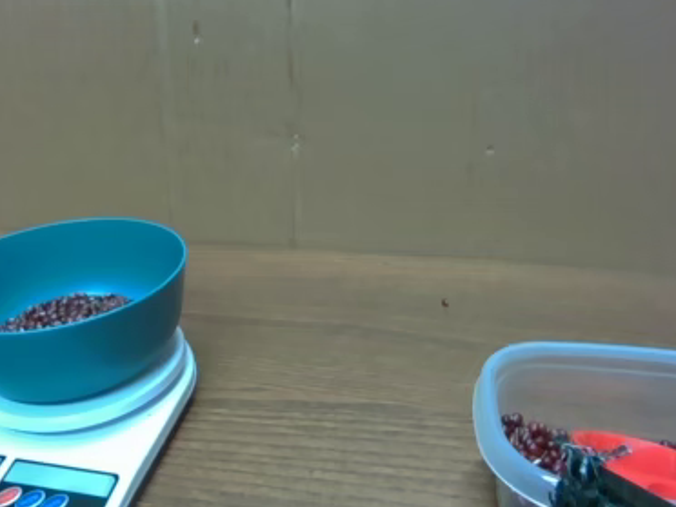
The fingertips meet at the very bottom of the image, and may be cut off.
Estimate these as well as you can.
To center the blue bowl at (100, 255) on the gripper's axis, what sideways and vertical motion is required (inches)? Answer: The alignment correction needed for the blue bowl at (100, 255) in gripper coordinates is 5.3 in to the left and 4.2 in down.
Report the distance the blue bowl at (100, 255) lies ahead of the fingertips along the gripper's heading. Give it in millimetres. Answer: Approximately 350 mm.
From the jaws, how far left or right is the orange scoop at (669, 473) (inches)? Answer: Roughly 6.8 in to the right.
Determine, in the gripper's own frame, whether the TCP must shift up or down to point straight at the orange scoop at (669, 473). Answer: For pointing at the orange scoop at (669, 473), the required vertical shift in the gripper frame is down.
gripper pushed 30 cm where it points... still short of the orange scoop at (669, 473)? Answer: No
